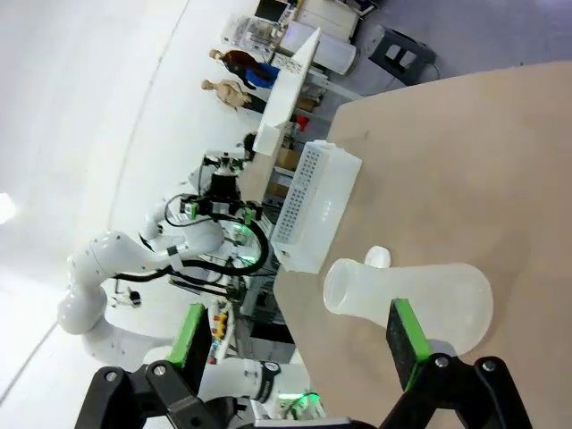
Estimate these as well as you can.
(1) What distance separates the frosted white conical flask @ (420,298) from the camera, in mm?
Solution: 259 millimetres.
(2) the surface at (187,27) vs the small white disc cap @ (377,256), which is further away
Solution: The surface at (187,27).
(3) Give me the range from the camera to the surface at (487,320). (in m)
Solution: 0.272 metres.
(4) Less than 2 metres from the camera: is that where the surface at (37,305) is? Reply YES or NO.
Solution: NO.
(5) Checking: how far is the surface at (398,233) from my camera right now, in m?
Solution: 0.483 metres.
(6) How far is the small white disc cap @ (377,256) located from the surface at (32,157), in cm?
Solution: 571.1 centimetres.
